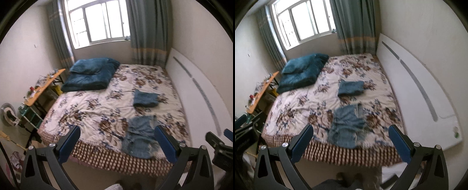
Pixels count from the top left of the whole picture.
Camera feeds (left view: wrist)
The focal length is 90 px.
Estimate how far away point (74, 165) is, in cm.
95.6
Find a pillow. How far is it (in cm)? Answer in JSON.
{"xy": [88, 66], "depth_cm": 149.3}
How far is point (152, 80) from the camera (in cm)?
141.4
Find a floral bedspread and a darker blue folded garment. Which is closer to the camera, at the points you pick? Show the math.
Floral bedspread: at (90, 102), depth ~ 118.8 cm
Darker blue folded garment: at (145, 98), depth ~ 106.3 cm
Depths: 106.3 < 118.8
Closer to the camera: darker blue folded garment
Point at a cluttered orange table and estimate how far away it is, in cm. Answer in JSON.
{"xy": [44, 87], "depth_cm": 131.6}
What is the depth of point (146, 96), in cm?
107.9
